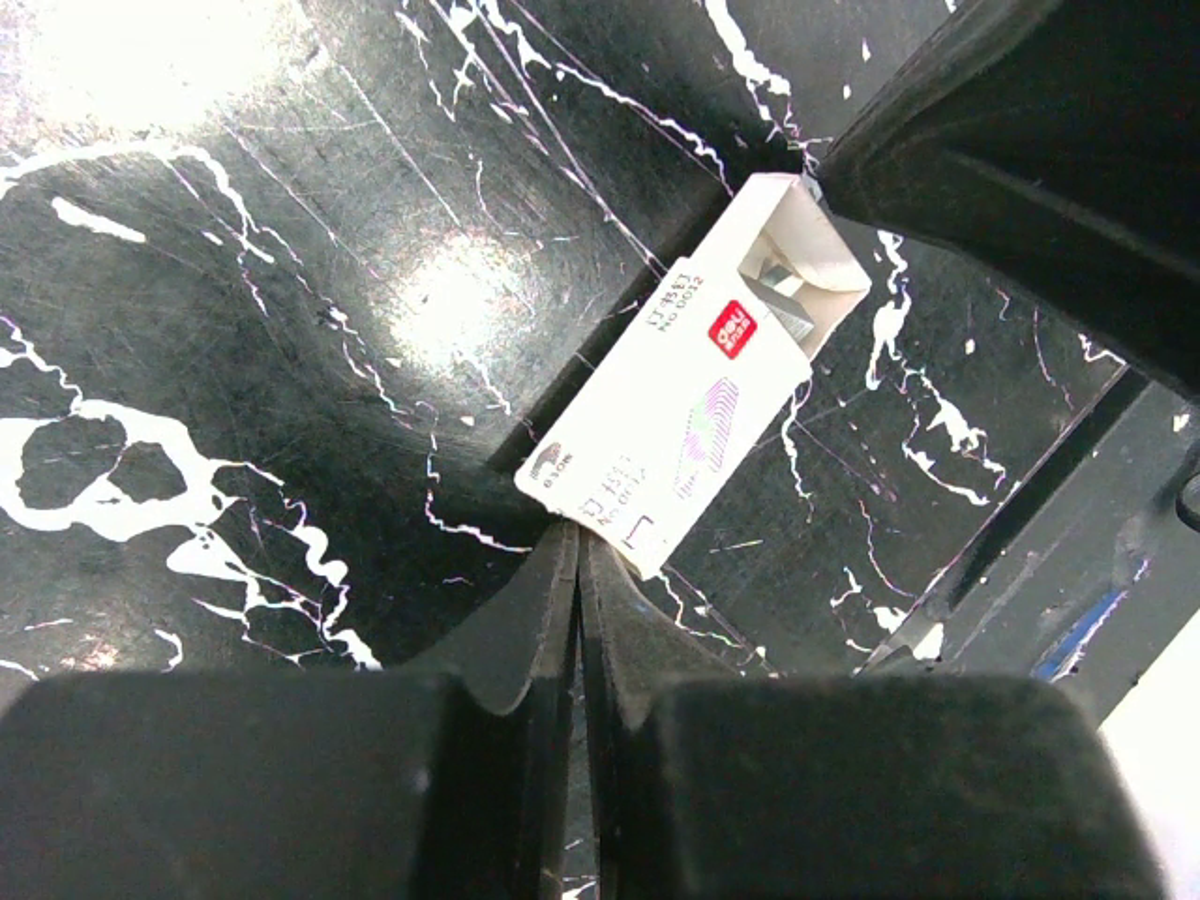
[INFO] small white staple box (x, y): [685, 404]
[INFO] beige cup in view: False
